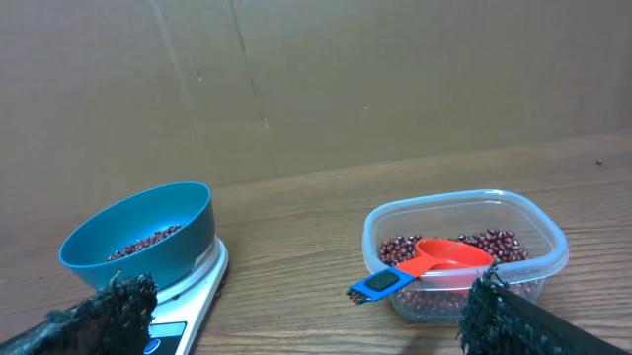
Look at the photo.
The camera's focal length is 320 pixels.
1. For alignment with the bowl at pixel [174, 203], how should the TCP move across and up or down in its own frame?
Left 0.196m, down 0.148m
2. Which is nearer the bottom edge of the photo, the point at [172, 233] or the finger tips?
The finger tips
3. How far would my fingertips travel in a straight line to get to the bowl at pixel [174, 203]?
0.400m
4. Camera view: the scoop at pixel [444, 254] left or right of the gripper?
Right
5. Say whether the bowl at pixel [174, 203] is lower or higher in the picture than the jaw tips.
Higher
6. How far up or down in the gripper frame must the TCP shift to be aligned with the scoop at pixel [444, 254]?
Down 0.109m
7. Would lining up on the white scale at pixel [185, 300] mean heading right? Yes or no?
No
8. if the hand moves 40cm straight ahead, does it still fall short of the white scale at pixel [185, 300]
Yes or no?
No
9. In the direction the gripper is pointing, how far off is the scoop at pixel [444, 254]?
0.157m
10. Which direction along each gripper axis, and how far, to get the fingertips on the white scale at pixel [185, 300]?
Left 0.141m, down 0.196m, forward 0.187m
